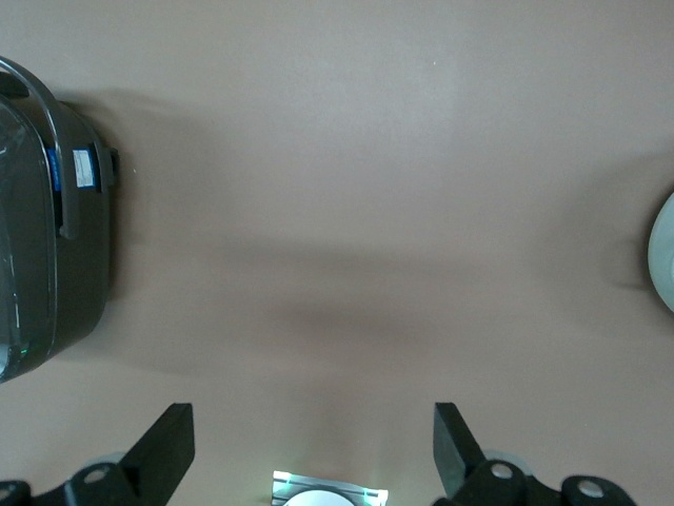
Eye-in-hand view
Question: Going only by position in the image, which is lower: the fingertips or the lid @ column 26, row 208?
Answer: the fingertips

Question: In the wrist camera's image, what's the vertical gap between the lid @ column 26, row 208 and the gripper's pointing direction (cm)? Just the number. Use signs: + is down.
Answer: -9.1

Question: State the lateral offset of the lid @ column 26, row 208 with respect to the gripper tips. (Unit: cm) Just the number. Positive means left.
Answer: +32.5

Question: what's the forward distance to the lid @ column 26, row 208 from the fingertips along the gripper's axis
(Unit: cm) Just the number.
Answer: 27.6

